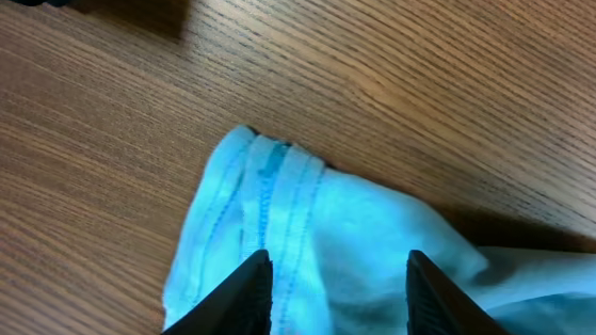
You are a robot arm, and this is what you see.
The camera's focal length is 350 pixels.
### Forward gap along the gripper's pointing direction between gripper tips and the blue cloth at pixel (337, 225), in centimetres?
approx. 4.4 centimetres

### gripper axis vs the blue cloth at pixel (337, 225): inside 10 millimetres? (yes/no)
no

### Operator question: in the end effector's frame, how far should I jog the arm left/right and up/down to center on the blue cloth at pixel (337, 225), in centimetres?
0.1 centimetres to the left, then 2.2 centimetres down

